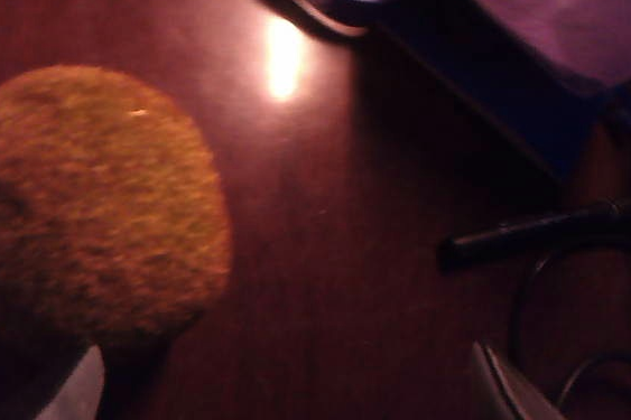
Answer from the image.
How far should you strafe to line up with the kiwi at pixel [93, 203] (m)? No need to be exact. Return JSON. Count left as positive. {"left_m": 0.04}
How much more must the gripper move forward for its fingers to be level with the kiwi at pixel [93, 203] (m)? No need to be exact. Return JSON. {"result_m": 0.02}
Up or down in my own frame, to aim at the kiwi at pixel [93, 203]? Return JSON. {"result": "up"}
